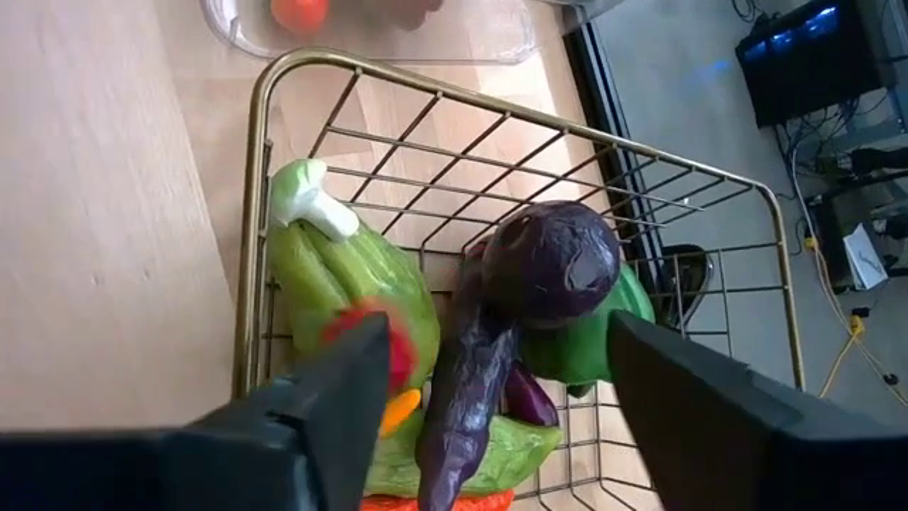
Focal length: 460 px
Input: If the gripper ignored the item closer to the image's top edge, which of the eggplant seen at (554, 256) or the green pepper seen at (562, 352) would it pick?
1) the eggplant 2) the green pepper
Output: 2
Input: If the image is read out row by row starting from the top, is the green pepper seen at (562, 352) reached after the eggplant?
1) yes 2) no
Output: 1
